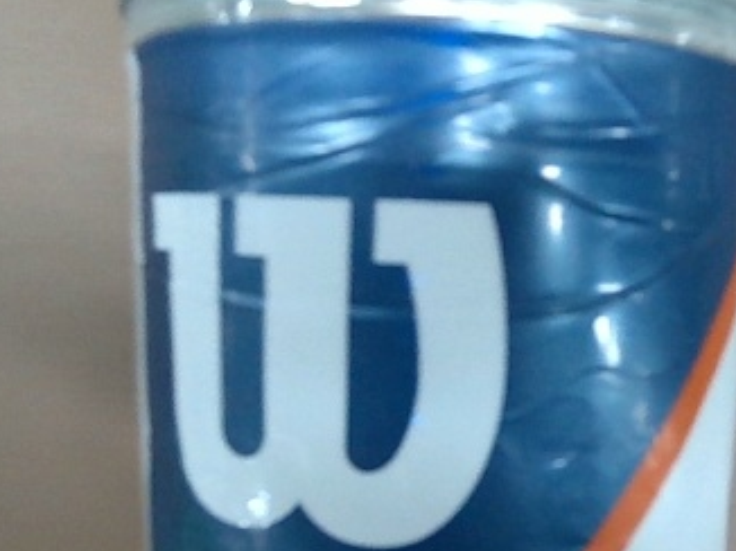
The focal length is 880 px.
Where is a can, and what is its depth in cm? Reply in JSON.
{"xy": [452, 150], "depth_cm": 7.7}
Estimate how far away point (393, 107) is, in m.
0.08
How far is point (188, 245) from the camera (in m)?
0.09
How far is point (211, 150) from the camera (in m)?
0.08
